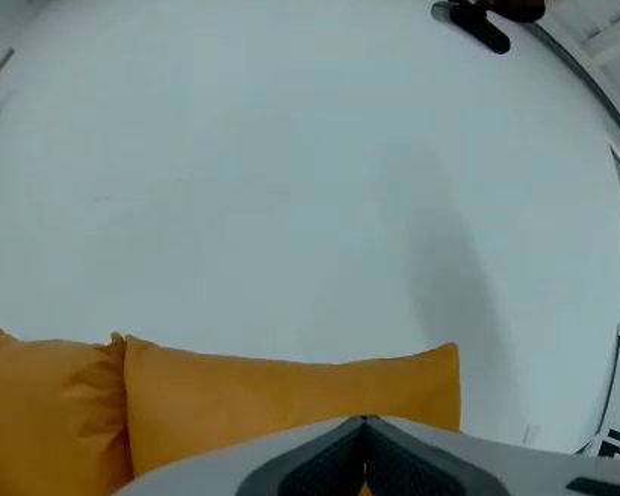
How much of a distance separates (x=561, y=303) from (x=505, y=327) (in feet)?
1.048

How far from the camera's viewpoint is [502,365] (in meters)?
0.458

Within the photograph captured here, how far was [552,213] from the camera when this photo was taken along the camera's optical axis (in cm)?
54.6

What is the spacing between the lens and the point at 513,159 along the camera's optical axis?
1.932ft

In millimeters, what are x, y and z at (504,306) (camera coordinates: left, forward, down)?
(-550, 489, 141)

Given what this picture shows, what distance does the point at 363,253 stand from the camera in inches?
20.94

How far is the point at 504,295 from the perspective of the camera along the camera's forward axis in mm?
495

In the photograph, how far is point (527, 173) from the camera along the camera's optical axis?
57.9cm

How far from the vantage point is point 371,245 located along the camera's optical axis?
53.3 cm

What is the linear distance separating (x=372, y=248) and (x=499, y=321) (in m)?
0.437

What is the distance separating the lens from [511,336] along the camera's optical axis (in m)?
0.471

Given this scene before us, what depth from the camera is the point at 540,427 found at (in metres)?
0.395

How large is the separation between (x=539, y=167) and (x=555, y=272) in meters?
0.395

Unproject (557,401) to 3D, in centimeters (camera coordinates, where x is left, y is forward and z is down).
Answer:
(-93.1, 41.3, 53.7)

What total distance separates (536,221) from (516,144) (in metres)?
0.288

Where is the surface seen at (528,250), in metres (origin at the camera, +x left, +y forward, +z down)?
(-0.673, 0.526, -0.034)
